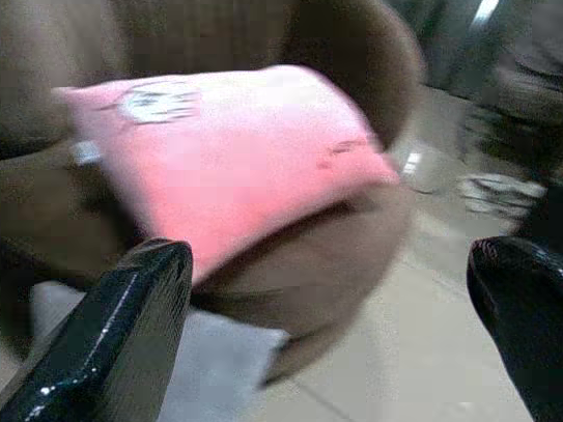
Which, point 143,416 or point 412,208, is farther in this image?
point 412,208

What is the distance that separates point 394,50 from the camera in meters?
0.870

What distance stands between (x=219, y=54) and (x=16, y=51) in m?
0.410

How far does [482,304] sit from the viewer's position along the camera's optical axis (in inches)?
3.70

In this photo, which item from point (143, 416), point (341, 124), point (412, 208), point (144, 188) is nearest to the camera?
point (143, 416)

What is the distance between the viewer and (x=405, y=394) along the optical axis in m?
0.872

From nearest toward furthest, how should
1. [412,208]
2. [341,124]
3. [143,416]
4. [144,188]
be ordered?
[143,416]
[144,188]
[341,124]
[412,208]

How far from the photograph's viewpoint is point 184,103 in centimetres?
49.6

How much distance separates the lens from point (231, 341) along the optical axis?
1.617 feet

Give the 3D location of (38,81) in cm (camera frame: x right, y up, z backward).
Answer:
(-34.0, 18.2, -60.4)

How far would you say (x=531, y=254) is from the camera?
0.076 meters

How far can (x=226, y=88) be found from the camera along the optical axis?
54.0cm

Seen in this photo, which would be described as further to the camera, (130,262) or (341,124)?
(341,124)

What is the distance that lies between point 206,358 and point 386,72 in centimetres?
67.5

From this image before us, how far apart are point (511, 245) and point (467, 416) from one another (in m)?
0.953

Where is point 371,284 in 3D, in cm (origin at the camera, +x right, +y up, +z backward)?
(16.4, -13.4, -75.2)

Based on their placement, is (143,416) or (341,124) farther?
(341,124)

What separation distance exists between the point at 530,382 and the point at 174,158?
422 mm

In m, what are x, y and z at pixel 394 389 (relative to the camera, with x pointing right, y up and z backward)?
(0.241, -0.381, -0.875)

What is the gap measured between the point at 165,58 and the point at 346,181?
1.613ft

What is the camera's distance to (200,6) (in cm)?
85.0

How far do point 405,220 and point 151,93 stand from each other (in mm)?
503

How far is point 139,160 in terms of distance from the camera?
1.486ft
